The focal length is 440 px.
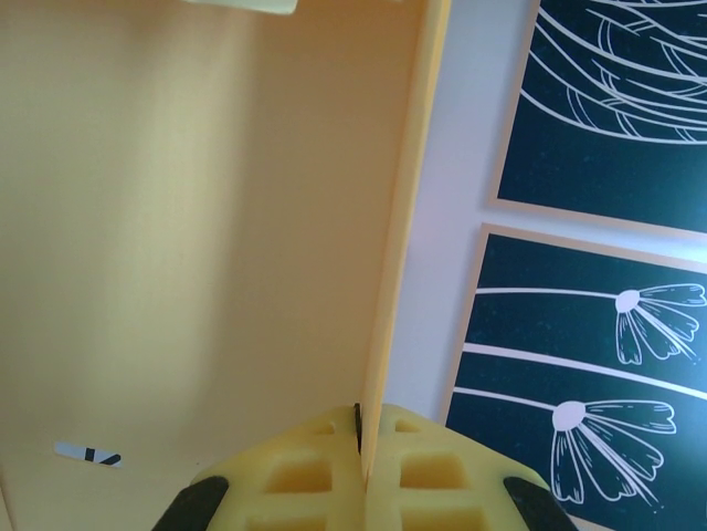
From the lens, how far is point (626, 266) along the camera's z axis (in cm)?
49.2

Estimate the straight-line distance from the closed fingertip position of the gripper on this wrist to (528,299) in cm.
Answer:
47.7

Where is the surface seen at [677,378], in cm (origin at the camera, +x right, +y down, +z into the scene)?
(36.0, 12.0, 47.9)

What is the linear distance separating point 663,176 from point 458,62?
26.9cm

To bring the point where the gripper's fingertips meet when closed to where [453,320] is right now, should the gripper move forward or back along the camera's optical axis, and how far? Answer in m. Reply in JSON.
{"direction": "forward", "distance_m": 0.454}

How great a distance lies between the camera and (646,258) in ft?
1.59

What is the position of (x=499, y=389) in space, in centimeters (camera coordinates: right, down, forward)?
(18.0, 14.7, 53.3)

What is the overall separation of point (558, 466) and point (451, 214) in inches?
12.93

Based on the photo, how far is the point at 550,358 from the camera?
516 mm

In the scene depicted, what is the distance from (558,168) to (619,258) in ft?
0.41

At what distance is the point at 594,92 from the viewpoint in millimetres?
498

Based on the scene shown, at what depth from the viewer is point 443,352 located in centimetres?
55.1

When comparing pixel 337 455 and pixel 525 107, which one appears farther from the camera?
pixel 525 107

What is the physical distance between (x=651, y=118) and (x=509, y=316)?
271 millimetres

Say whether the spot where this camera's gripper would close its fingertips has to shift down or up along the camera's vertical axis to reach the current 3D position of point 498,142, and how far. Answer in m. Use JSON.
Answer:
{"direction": "up", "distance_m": 0.190}

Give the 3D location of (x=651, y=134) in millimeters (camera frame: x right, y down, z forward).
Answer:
(333, -152, 483)

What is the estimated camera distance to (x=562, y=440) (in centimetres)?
51.4

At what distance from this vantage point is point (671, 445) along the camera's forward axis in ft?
1.58

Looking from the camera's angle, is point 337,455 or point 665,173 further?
point 665,173

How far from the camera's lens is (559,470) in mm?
515

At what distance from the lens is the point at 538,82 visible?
1.688ft

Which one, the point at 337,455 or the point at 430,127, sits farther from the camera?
the point at 430,127

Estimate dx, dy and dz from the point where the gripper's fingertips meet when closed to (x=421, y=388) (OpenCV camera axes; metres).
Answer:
(0.085, 0.118, 0.466)

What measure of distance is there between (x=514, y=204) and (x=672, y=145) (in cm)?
17.5

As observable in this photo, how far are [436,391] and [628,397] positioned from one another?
0.22 metres
